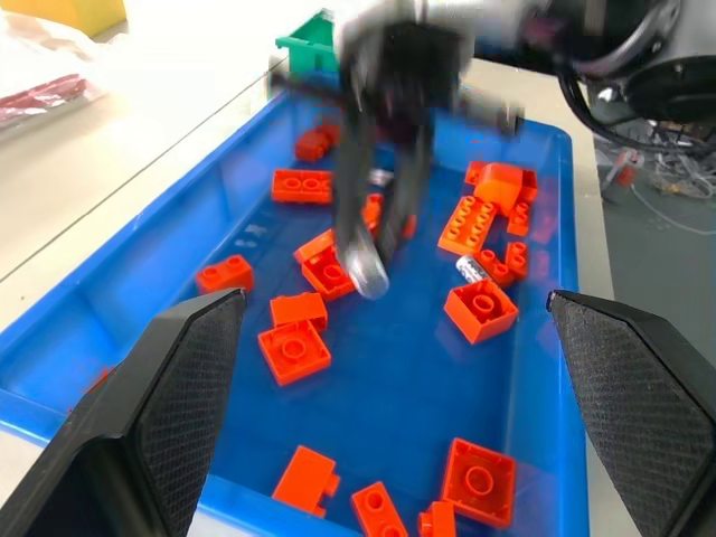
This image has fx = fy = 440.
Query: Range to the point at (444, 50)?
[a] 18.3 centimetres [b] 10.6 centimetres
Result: a
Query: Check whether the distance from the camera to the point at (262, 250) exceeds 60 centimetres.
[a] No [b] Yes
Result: a
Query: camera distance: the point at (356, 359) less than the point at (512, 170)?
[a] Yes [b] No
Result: a
